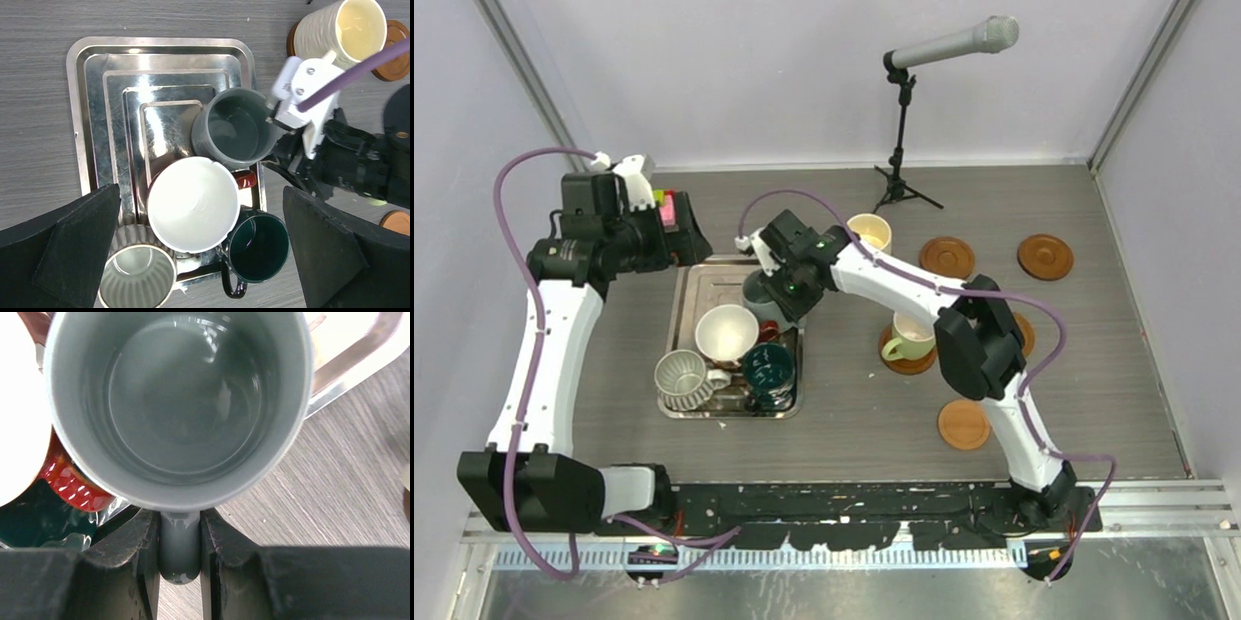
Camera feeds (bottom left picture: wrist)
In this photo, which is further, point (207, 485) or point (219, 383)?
point (219, 383)

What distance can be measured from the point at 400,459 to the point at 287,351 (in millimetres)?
144

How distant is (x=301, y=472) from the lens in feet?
0.67

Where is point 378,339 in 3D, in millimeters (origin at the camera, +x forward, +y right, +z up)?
(167, 100, 73)

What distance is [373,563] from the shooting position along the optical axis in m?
0.03

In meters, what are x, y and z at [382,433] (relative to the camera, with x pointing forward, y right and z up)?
(0.193, 0.118, 0.022)

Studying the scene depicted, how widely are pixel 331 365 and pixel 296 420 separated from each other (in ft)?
0.31

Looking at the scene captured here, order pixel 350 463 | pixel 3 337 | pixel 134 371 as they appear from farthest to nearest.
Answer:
pixel 350 463, pixel 134 371, pixel 3 337

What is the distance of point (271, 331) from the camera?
11.1 centimetres

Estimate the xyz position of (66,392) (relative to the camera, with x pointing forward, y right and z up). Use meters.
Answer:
(0.100, -0.052, 0.028)

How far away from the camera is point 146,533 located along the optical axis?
91 millimetres

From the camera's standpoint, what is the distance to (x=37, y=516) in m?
0.15

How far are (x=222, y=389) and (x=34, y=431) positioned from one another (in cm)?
8.7

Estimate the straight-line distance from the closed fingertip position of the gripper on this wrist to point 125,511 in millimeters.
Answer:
82

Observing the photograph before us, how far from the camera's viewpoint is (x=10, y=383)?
0.335 feet

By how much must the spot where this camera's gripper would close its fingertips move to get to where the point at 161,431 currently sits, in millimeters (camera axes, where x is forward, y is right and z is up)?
(-8, -9, 37)

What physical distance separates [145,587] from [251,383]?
0.10 m

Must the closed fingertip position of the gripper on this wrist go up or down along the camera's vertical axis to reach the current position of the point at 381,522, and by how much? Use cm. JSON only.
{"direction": "down", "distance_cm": 2.3}

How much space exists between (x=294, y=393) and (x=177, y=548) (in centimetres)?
7.6

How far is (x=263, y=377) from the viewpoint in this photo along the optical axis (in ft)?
0.42

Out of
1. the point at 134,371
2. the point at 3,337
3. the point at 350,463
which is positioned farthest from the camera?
the point at 350,463

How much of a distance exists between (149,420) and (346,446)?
0.452 ft

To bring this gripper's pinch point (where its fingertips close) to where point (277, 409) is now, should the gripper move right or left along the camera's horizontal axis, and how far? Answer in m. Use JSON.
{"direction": "right", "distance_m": 0.043}

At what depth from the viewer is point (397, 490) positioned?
0.21 meters

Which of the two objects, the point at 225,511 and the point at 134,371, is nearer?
the point at 134,371

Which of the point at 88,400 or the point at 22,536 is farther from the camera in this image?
the point at 22,536

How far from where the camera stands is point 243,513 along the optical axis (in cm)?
21.6
